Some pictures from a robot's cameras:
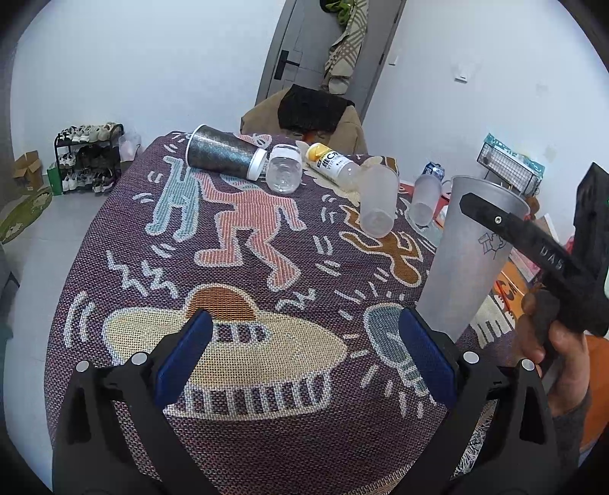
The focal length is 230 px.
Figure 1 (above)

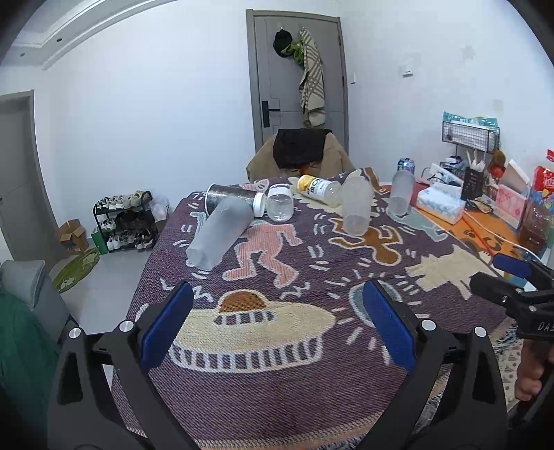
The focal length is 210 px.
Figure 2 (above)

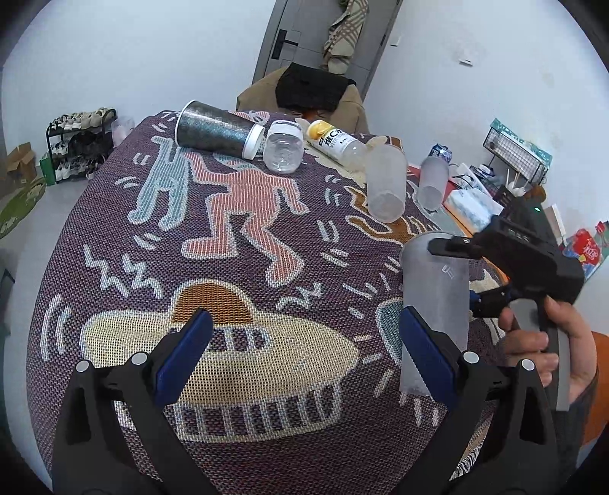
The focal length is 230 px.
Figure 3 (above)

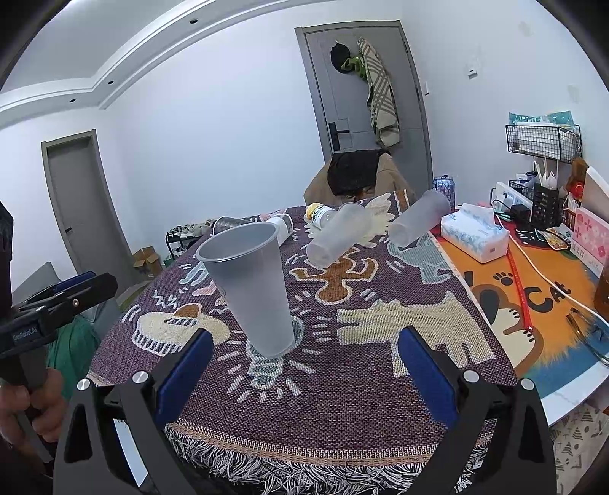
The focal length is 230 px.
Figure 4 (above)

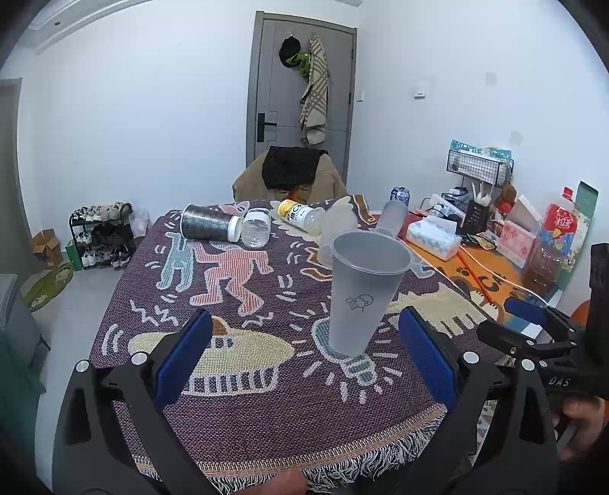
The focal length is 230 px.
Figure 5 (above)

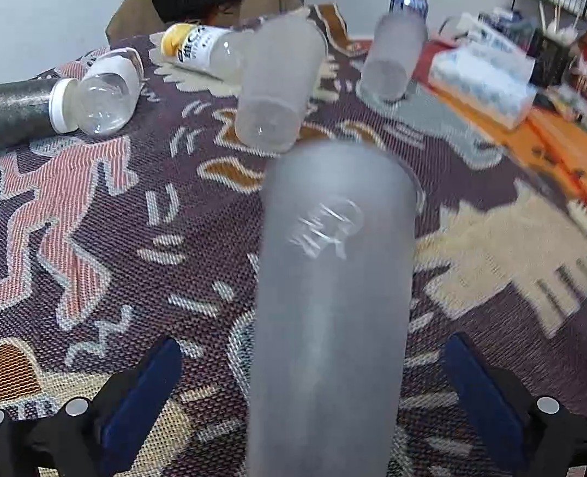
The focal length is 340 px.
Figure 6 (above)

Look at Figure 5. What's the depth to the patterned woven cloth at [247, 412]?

20.1cm

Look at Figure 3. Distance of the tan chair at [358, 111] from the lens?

82.2cm

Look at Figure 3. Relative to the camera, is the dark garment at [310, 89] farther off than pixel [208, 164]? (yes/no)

yes

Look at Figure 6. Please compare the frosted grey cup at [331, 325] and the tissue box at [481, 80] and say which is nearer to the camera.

the frosted grey cup

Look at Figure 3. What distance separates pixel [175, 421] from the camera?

10.6cm

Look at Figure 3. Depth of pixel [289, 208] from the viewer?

30.3cm

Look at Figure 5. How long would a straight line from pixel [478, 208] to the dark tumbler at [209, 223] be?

86.4cm

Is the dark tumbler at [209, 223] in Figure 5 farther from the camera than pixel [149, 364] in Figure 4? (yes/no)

yes

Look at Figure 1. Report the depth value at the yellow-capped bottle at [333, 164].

47.5cm

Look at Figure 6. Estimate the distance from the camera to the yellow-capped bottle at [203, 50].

33.7cm

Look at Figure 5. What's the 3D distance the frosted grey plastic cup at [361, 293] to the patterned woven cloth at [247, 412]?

17.8cm

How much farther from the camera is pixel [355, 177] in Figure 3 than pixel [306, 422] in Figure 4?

24.5cm

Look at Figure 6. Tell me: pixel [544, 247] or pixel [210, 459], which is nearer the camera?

pixel [210, 459]

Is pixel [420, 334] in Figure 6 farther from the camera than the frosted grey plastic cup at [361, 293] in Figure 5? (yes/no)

no

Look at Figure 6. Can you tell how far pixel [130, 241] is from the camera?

21.1cm

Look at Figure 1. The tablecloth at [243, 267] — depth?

26.1cm

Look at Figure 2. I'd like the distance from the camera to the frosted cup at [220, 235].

38.2cm

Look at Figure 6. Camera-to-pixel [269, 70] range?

26.7cm

